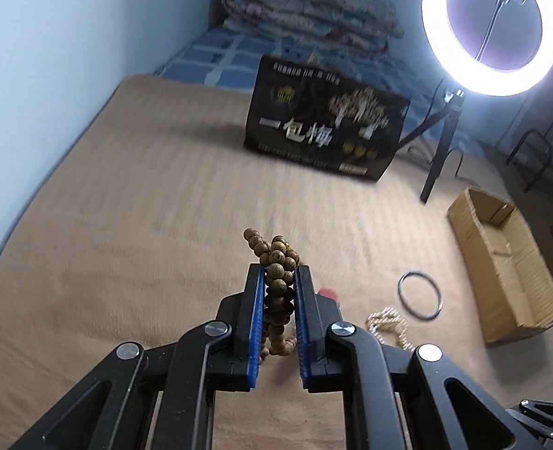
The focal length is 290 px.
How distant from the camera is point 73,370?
18.6 centimetres

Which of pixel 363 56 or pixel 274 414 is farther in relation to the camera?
pixel 363 56

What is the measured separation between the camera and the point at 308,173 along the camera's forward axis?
428mm

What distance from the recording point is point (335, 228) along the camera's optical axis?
1.204ft

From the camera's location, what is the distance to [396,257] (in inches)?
14.09

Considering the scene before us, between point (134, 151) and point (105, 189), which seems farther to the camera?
point (134, 151)

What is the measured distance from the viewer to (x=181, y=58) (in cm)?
66.9

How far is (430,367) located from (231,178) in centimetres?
35.1

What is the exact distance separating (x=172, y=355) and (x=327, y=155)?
397 mm

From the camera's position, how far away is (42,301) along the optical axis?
21.1 centimetres

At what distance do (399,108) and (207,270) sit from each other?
35.0 centimetres

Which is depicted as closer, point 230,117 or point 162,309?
point 162,309

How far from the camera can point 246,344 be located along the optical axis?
3.05 inches

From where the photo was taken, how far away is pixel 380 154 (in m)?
0.414

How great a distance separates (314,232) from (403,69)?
1.253 meters

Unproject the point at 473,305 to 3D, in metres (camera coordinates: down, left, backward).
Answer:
(0.122, -0.281, -0.327)

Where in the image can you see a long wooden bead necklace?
[276, 275]

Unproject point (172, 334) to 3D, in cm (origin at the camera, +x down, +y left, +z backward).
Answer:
(10.3, 9.5, -24.0)
